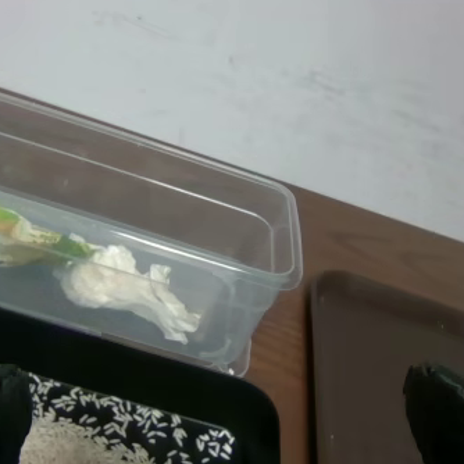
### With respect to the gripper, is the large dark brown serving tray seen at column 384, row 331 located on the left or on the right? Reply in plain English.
Easy: right.

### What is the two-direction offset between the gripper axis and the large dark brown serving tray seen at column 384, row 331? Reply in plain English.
Move the gripper 16 cm right and 20 cm down.

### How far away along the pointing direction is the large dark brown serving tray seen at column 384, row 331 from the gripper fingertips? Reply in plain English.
Roughly 27 cm ahead of the tips.

